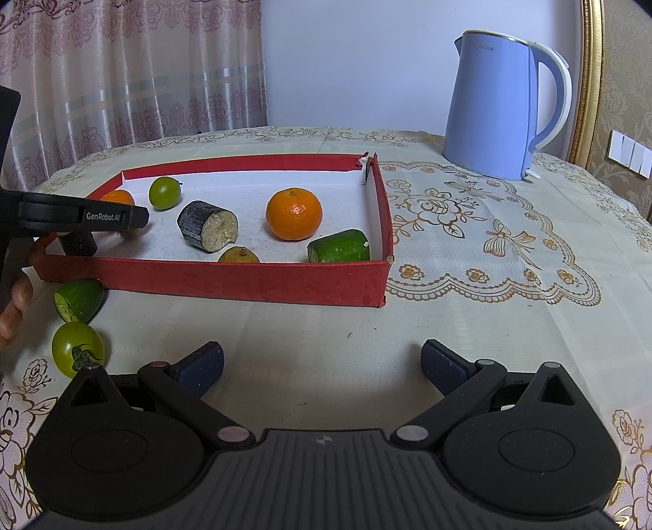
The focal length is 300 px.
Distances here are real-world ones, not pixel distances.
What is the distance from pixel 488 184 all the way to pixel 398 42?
78.8cm

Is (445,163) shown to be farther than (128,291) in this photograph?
Yes

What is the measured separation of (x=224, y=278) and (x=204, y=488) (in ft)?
0.452

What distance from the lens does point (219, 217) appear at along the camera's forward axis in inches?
8.26

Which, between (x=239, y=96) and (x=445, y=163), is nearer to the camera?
(x=445, y=163)

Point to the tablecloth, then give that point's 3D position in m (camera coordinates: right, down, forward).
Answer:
(468, 285), at (0.101, 0.010, 0.194)

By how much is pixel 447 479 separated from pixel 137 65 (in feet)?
3.785

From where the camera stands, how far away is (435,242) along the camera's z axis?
23.8 cm

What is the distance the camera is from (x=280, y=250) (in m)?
0.226

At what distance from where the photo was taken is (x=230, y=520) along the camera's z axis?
3.3 centimetres

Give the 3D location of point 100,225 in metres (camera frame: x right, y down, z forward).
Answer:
(-0.136, -0.028, 0.147)

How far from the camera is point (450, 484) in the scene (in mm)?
40

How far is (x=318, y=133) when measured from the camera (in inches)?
21.01

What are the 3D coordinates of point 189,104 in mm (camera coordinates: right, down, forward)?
(-487, -605, 912)

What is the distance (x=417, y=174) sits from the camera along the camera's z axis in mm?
362

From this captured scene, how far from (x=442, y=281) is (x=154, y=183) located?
0.916 ft

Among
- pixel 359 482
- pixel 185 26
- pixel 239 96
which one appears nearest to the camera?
pixel 359 482

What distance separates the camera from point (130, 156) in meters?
0.494
